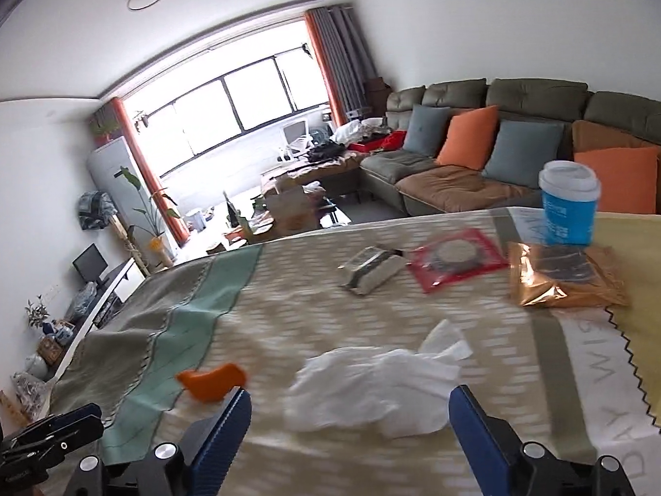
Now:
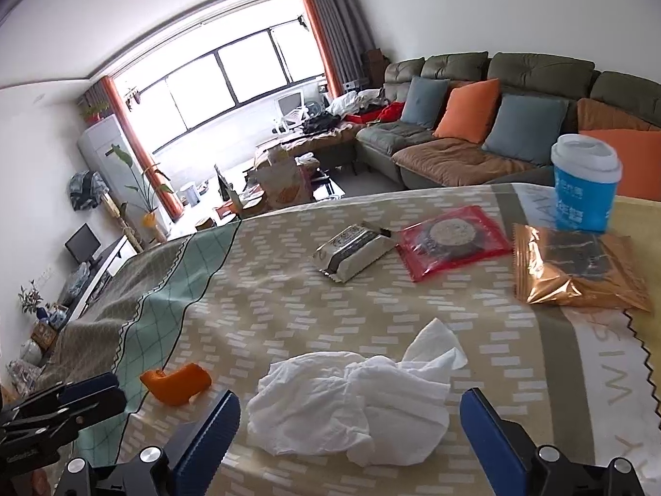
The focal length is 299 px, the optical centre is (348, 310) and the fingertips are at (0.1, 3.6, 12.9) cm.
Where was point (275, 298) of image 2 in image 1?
[304, 309]
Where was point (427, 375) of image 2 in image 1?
[440, 361]
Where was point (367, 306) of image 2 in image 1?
[386, 313]
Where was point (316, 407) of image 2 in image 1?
[351, 388]
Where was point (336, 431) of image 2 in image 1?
[370, 405]
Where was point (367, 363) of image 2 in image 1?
[391, 353]
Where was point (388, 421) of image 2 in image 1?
[412, 397]
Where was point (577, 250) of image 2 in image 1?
[563, 261]
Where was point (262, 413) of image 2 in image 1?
[302, 398]
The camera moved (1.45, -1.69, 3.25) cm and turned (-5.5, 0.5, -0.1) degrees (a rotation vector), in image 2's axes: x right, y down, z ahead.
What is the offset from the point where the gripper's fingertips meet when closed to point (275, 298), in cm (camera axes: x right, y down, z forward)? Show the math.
Same point in image 1: (304, 309)
Lens distortion: small
With the camera's turn undone = (304, 309) rotated by (5.5, -0.5, 0.1) degrees = (301, 280)
Parallax in x = 301 − 275 = 26 px
Pixels from centre = 301 − 348 = -47 px
Depth = (focal length × move right − pixels from centre × move ahead) ÷ parallax = (299 × 1.45 − (-47) × 3.25) ÷ 26 = (433.55 − (-152.75)) ÷ 26 = 586.3 ÷ 26 = 22.5 cm
Right of the camera = (x − centre x) × depth ÷ focal length = (275 − 348) × 22.5 ÷ 299 = -5.5 cm
Down from the camera = (y − centre y) × depth ÷ focal length = (298 − 310) × 22.5 ÷ 299 = -0.9 cm
Offset = (right, down, depth) − fingertips = (-5.5, -0.9, 22.5) − (0.1, 3.6, 12.9) = (-5.6, -4.5, 9.6) cm
Is that point where the fingertips would close? no
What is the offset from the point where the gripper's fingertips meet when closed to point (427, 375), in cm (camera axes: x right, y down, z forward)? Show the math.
Same point in image 1: (440, 361)
Lens distortion: small
With the camera's turn undone = (440, 361) rotated by (5.5, -0.5, 0.1) degrees = (436, 332)
Parallax in y = 332 − 375 = -43 px
Pixels from centre = 332 − 310 = 22 px
Depth = (focal length × move down − pixels from centre × move ahead) ÷ parallax = (299 × (-1.69) − 22 × 3.25) ÷ (-43) = (-505.31 − 71.5) ÷ (-43) = -576.81 ÷ (-43) = 13.4 cm
Right of the camera ≈ 3.7 cm
Down from the camera ≈ 3.0 cm
Offset = (right, down, depth) − fingertips = (3.7, 3.0, 13.4) − (0.1, 3.6, 12.9) = (3.6, -0.6, 0.5) cm
Is that point where the fingertips would close? maybe
